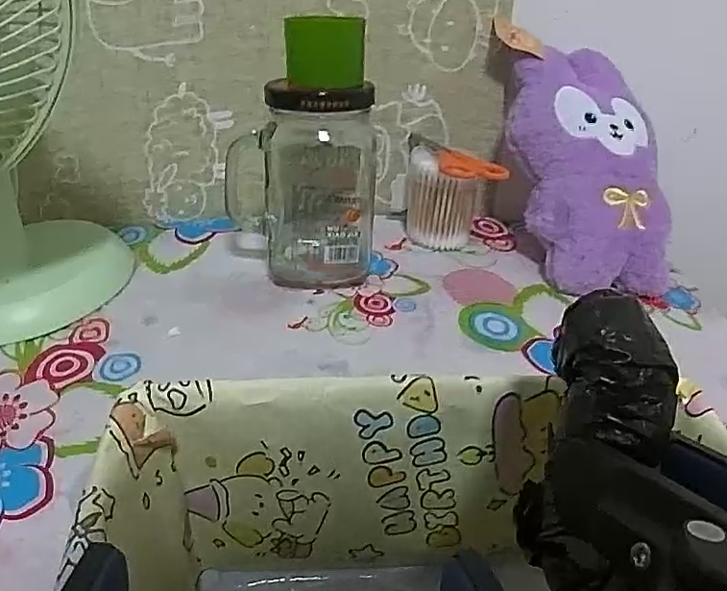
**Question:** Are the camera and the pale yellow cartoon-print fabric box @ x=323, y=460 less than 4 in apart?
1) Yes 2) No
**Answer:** 2

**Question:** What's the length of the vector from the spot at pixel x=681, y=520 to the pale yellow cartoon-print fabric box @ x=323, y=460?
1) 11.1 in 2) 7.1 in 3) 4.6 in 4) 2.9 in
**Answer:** 3

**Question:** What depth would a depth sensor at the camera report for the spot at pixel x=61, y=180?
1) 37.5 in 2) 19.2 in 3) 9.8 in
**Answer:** 2

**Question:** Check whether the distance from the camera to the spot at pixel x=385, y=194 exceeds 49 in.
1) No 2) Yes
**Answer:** 1

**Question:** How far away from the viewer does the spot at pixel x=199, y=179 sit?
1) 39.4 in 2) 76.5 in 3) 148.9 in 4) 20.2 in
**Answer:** 4

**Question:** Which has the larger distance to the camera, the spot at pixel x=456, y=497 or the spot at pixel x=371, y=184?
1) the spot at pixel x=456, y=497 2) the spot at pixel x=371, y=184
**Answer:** 2

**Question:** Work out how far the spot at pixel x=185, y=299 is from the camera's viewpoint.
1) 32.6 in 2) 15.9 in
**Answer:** 2

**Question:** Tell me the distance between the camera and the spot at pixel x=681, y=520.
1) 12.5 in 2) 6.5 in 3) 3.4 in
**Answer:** 3

